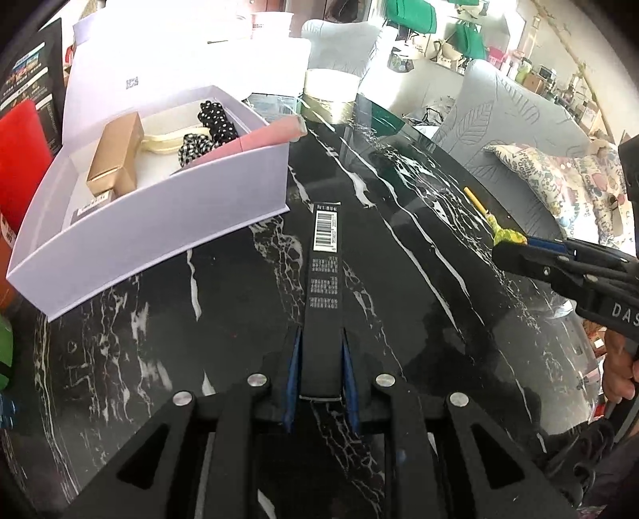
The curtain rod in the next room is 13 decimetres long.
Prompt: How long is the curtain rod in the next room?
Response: The curtain rod in the next room is 13 decimetres long.

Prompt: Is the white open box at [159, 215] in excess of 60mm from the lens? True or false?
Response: true

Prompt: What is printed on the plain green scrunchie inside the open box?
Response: The dark scrunchie is black with white dots, not plain green.

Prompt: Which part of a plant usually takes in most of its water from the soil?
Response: The roots

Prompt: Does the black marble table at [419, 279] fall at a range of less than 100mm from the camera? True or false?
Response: false

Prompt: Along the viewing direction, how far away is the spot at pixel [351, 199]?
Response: 202mm

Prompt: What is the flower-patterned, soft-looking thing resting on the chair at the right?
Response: It looks like a floral cushion.

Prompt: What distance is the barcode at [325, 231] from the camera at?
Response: 147mm

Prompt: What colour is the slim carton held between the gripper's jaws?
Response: Black

